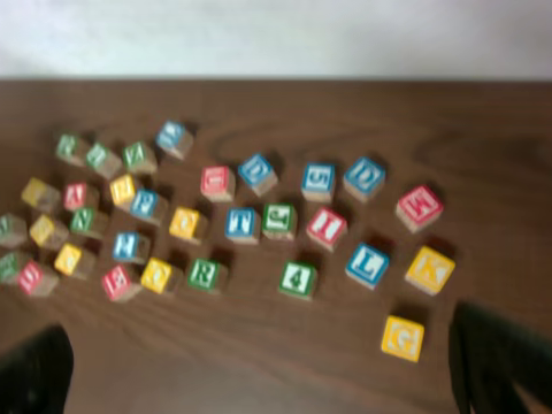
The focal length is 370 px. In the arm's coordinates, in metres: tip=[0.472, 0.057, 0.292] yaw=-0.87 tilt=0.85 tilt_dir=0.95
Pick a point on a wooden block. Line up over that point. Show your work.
Wooden block: pixel (404, 331)
Where the gripper would land: (333, 354)
Error right in the image ≈ 0.064 m
Error up in the image ≈ 0.018 m
Image right, in the arm's axes = (cos(yaw), sin(yaw)) = (cos(-0.87), sin(-0.87)) = (0.645, -0.764)
Image up, in the arm's axes = (-sin(yaw), cos(yaw)) = (0.764, 0.645)
Move = error right × image right + error up × image up = 0.064 × (0.645, -0.764) + 0.018 × (0.764, 0.645) = (0.055, -0.037) m
Goal = tip + move = (0.472, 0.057) + (0.055, -0.037) = (0.527, 0.020) m
Distance to move = √(0.055² + (-0.037)²) = 0.066 m
Lined up already (within 0.02 m)? 0.066 ≥ 0.02, so no
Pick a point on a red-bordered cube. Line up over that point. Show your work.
Red-bordered cube: pixel (327, 225)
Where the gripper would land: (333, 354)
Error right in the image ≈ 0.006 m
Error up in the image ≈ 0.118 m
Image right, in the arm's axes = (cos(yaw), sin(yaw)) = (cos(-0.87), sin(-0.87)) = (0.645, -0.764)
Image up, in the arm's axes = (-sin(yaw), cos(yaw)) = (0.764, 0.645)
Move = error right × image right + error up × image up = 0.006 × (0.645, -0.764) + 0.118 × (0.764, 0.645) = (0.094, 0.072) m
Goal = tip + move = (0.472, 0.057) + (0.094, 0.072) = (0.566, 0.129) m
Distance to move = √(0.094² + 0.072²) = 0.118 m
Lined up already (within 0.02 m)? 0.118 ≥ 0.02, so no
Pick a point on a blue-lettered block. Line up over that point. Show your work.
Blue-lettered block: pixel (368, 263)
Where the gripper would land: (333, 354)
Error right in the image ≈ 0.040 m
Error up in the image ≈ 0.079 m
Image right, in the arm's axes = (cos(yaw), sin(yaw)) = (cos(-0.87), sin(-0.87)) = (0.645, -0.764)
Image up, in the arm's axes = (-sin(yaw), cos(yaw)) = (0.764, 0.645)
Move = error right × image right + error up × image up = 0.040 × (0.645, -0.764) + 0.079 × (0.764, 0.645) = (0.086, 0.020) m
Goal = tip + move = (0.472, 0.057) + (0.086, 0.020) = (0.558, 0.077) m
Distance to move = √(0.086² + 0.020²) = 0.088 m
Lined up already (within 0.02 m)? 0.088 ≥ 0.02, so no
